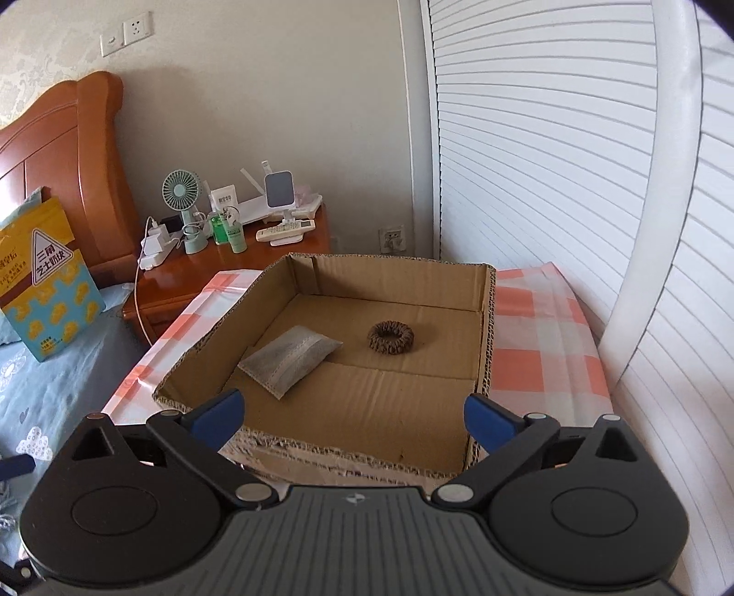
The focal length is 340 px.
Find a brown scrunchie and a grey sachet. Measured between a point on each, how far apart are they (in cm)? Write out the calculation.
Brown scrunchie: pixel (391, 337), depth ≈ 35.2 cm
Grey sachet: pixel (290, 360), depth ≈ 32.3 cm
Difference across the image ≈ 10.2 cm
Depth difference = 35.2 - 32.3 = 2.9 cm
Total distance = sqrt(difference across the image^2 + depth difference^2) = sqrt(10.2^2 + 2.9^2) = 10.6 cm
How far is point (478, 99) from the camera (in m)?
0.547
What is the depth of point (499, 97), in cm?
47.2
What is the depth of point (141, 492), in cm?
4.9
